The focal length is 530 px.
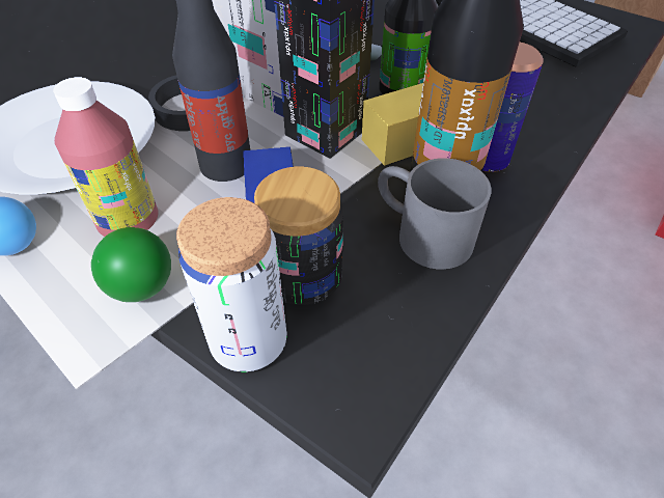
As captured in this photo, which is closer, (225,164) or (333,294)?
(333,294)

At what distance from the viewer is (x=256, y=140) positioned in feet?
2.093

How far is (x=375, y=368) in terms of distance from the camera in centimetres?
44.3

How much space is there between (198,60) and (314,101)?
137 mm

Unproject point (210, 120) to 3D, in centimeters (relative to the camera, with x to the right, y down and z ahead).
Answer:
(-12.2, -12.8, 52.8)

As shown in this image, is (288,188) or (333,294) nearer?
(288,188)

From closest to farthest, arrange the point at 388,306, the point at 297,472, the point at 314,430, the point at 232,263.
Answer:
the point at 232,263 < the point at 314,430 < the point at 388,306 < the point at 297,472

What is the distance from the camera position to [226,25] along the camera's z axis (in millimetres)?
630

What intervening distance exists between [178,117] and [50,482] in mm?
953

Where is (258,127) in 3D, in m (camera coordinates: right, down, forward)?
(-0.091, -0.151, 0.655)

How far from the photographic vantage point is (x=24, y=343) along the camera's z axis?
1382mm

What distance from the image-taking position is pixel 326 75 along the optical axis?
53.6 cm

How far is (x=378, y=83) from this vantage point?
722 mm

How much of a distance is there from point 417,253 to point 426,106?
140 millimetres

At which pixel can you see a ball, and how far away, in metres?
(131,265), 0.438 metres

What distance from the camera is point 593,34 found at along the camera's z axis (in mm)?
777

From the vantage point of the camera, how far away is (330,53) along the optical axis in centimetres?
51.5

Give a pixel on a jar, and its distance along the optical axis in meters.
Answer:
(304, 231), 0.408 meters

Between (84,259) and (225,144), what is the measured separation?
0.593 ft

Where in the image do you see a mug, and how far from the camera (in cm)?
[434,227], 47.2 cm
